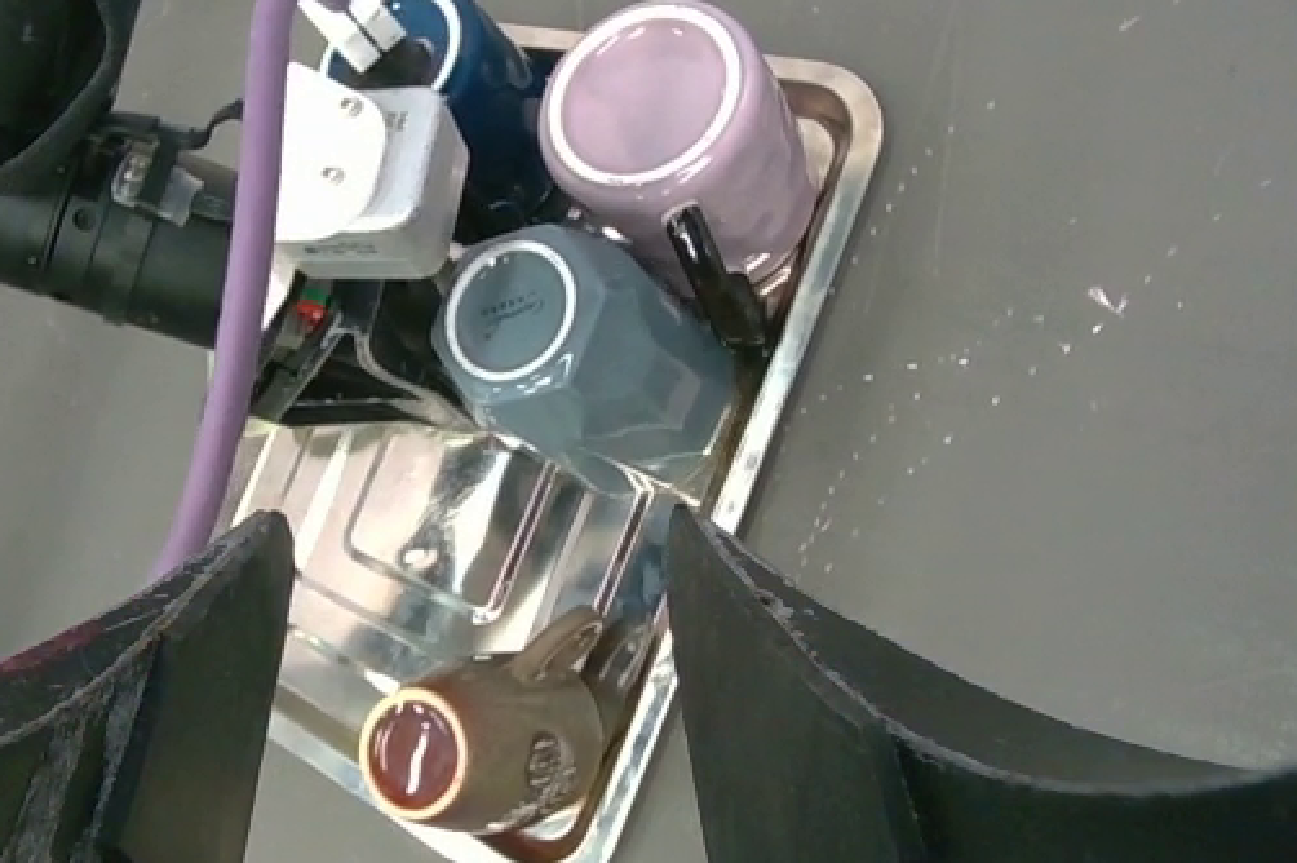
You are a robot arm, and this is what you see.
Query: Seen from the camera, which is farther off, the tray @ (x=443, y=543) or the brown mug @ (x=484, y=748)?
(A) the tray
(B) the brown mug
Result: A
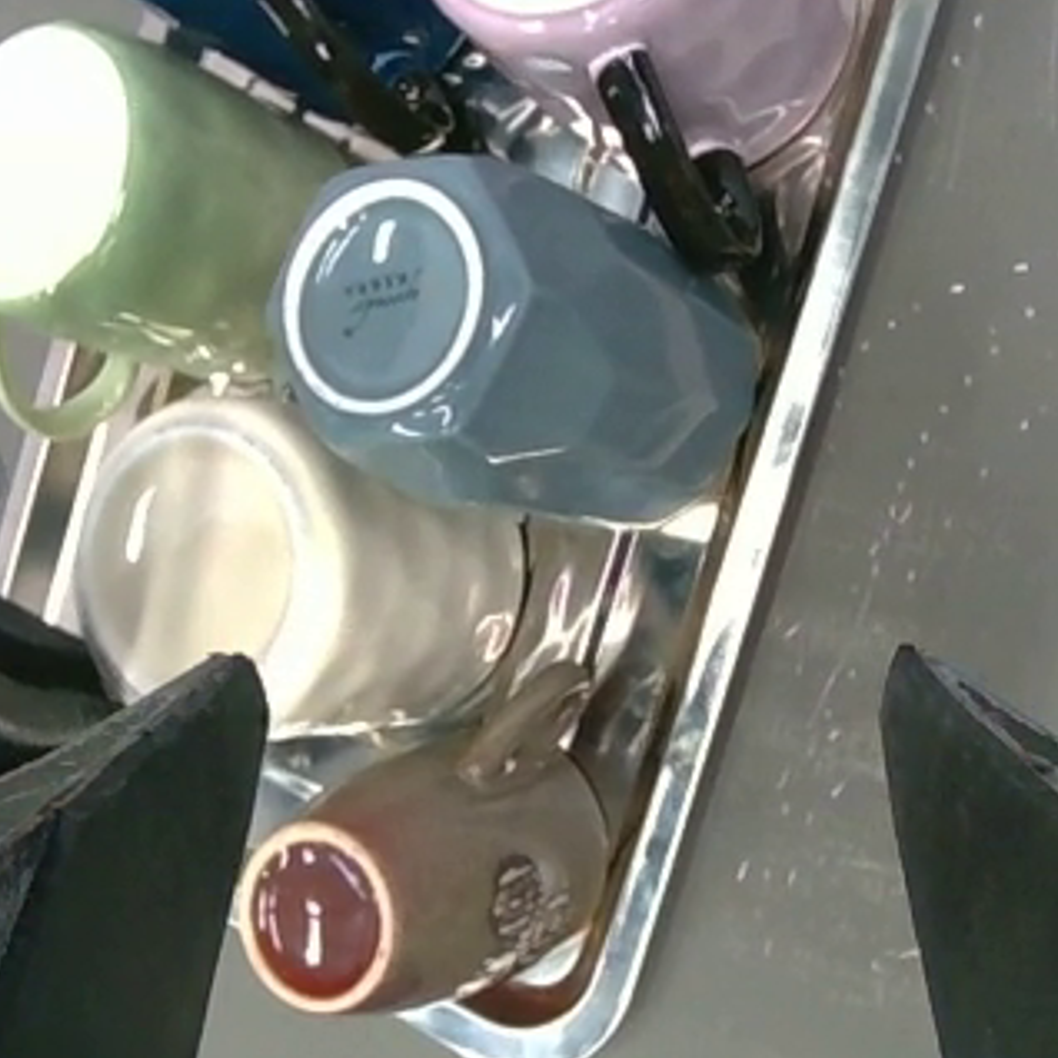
Query: Seen from the camera, which is farther off, the brown mug @ (x=454, y=860) or the tray?
(A) the tray
(B) the brown mug
Result: A
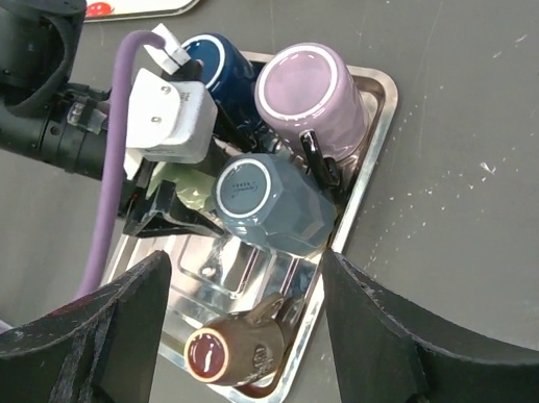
Query: Seen from the camera, which is farther off, the tray @ (x=222, y=276) or the brown mug @ (x=239, y=347)?
(A) the brown mug
(B) the tray
Result: B
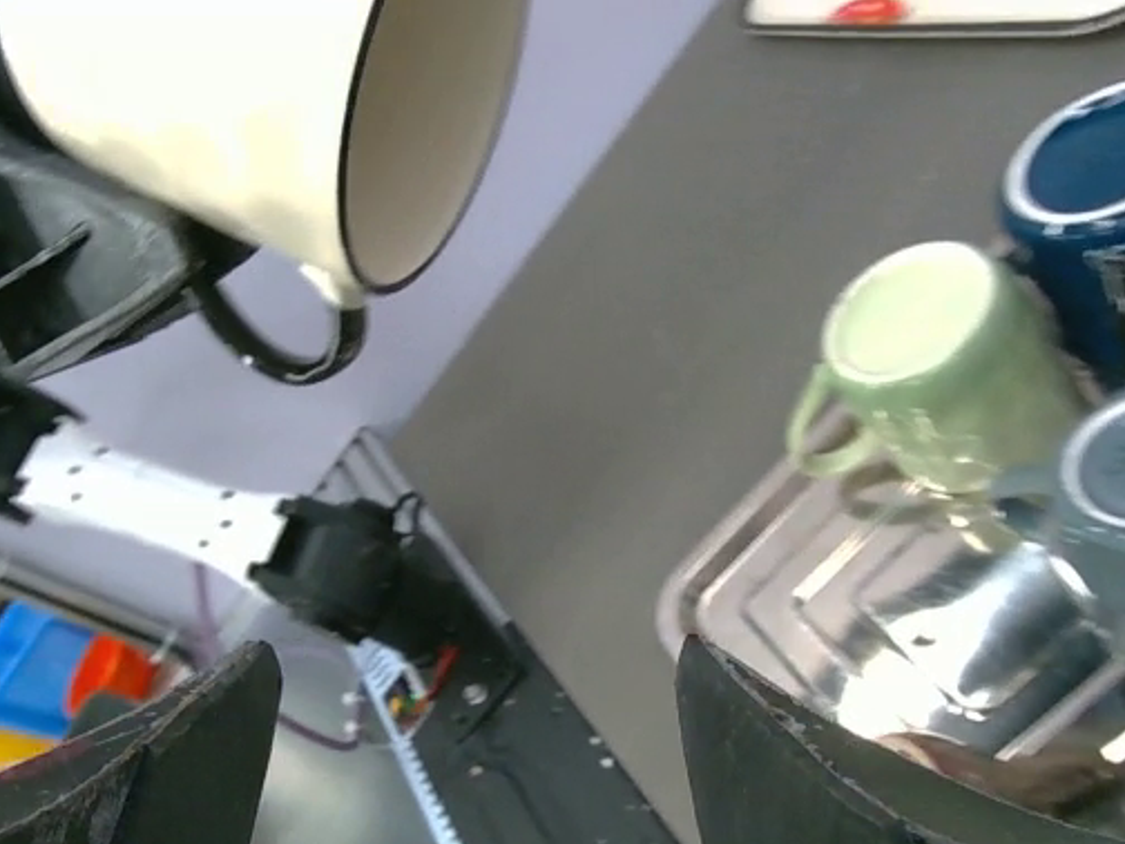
Query: Seen from the camera, which is farther off, the cream mug @ (x=324, y=130) or the green mug @ (x=943, y=365)?
(A) the green mug
(B) the cream mug
Result: A
